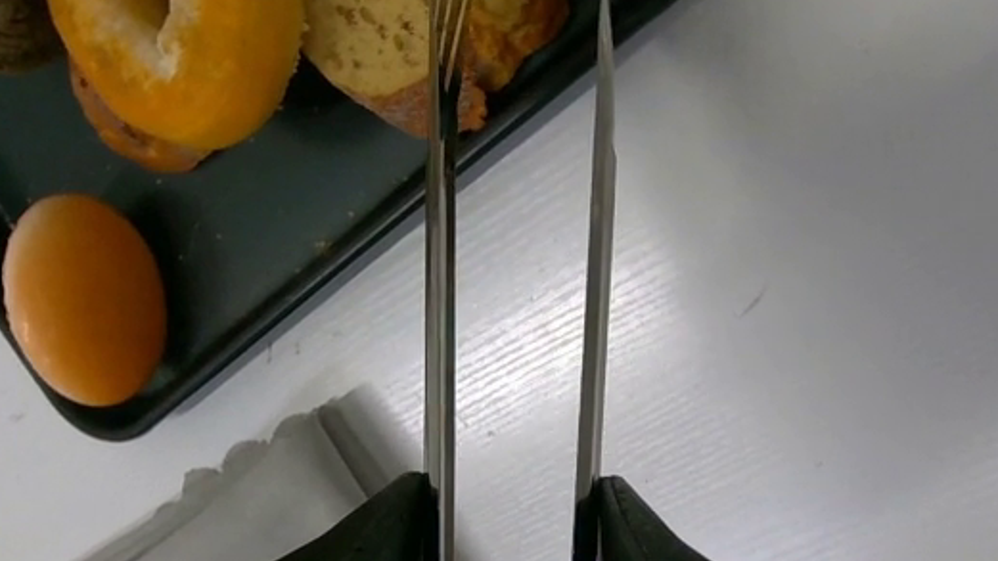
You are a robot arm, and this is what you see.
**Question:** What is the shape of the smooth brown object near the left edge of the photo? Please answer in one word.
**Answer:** Oval

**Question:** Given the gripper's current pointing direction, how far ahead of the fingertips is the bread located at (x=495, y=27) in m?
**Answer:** Projected onto the approach axis, the distance from the fingertips to the bread located at (x=495, y=27) comes to 0.15 m.

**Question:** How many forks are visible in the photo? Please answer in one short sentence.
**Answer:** There is one fork visible.

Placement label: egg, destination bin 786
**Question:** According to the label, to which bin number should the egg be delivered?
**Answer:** Bin 786

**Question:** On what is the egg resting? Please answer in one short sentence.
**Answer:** The egg is resting on the dark tray.

